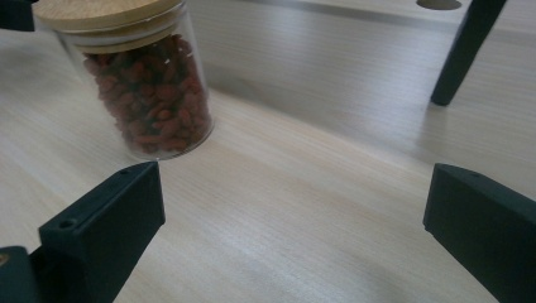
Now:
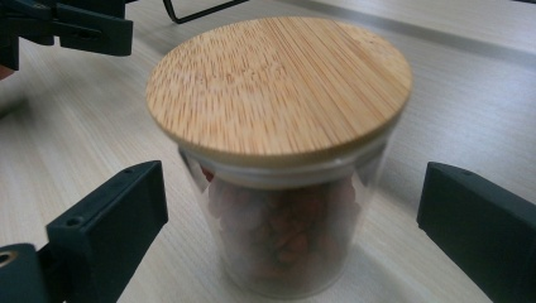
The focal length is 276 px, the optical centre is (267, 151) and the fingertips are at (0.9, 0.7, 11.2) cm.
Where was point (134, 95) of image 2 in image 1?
[47, 71]
